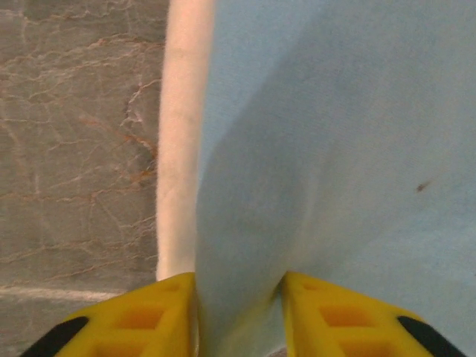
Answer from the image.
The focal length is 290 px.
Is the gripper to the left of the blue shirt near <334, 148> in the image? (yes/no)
Yes.
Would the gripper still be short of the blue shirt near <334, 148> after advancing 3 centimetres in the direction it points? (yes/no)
Yes.
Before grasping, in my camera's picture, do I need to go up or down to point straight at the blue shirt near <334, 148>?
Up.
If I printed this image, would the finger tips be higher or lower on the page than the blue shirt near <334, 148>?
Lower.
